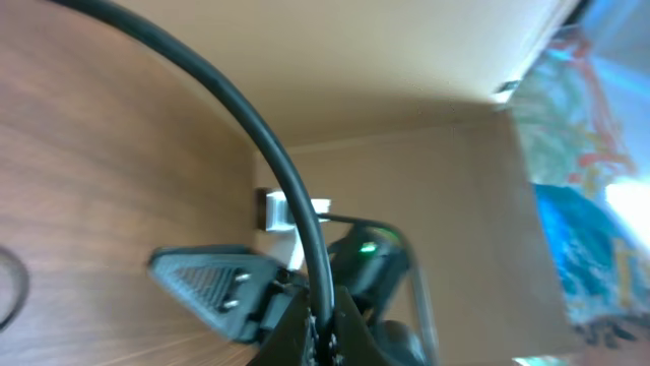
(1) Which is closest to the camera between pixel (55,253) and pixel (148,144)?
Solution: pixel (55,253)
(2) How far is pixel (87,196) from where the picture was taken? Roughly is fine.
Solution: around 0.44 meters
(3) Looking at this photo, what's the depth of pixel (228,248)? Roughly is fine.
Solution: around 0.27 meters
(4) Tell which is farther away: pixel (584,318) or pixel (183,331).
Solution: pixel (584,318)
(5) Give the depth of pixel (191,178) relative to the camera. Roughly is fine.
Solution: around 0.69 meters
